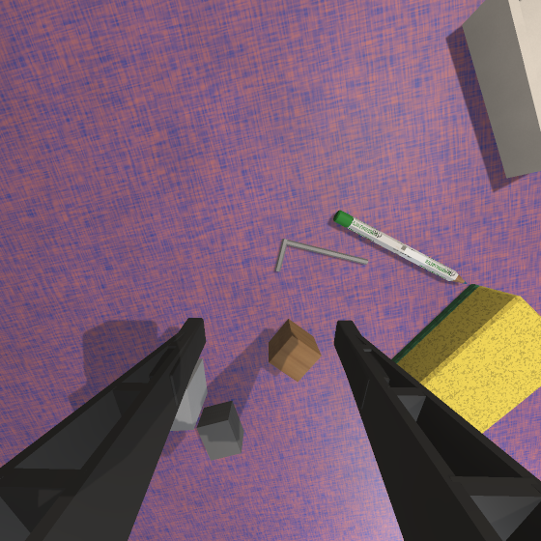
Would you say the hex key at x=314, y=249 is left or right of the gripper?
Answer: right
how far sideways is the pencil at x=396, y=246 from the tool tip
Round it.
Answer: 0.10 m right
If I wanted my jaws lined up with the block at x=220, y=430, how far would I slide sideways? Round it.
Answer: 0.04 m left
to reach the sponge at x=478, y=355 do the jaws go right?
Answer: yes
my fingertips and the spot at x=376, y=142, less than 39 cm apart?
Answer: yes
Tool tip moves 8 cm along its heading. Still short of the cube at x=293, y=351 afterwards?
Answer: no
